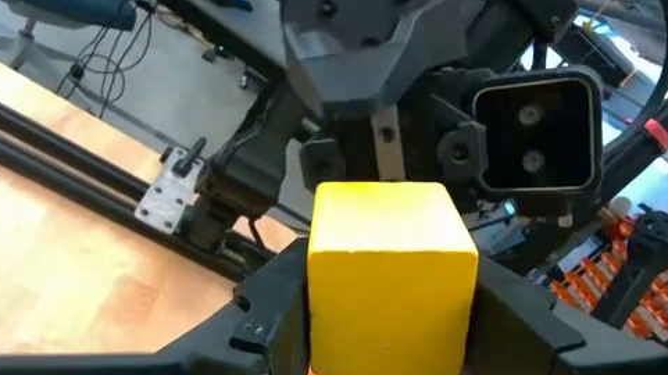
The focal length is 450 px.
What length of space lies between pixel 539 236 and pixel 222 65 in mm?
3454

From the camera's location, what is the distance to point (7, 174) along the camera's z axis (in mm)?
487

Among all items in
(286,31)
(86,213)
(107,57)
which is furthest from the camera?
(107,57)

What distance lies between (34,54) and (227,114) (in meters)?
1.210

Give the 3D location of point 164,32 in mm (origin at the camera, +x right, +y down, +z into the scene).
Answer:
(-1278, -1169, 3392)

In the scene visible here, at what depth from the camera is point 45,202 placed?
491 mm

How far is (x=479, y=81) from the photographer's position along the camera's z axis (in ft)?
0.586

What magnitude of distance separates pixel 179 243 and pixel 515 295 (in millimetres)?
530

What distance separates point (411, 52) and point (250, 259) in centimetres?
52.2

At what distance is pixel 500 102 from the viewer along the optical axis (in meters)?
0.179

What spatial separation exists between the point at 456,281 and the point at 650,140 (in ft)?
1.821

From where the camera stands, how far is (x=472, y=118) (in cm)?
18.0

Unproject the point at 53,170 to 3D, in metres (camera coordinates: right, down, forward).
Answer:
(-0.320, -0.020, 0.513)

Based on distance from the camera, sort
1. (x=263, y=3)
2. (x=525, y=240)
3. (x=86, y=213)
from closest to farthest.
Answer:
(x=86, y=213)
(x=525, y=240)
(x=263, y=3)

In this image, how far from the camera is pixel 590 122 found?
0.170 m

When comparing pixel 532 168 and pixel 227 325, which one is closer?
pixel 227 325

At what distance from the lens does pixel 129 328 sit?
0.441m

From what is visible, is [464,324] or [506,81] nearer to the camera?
[464,324]

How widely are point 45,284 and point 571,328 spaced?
47.5cm

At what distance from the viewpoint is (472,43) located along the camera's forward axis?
22.6 cm

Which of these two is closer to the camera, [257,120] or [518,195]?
[518,195]

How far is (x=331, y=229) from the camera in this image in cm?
7.8

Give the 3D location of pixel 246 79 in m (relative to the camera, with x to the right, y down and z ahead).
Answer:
(-0.728, -0.898, 3.761)
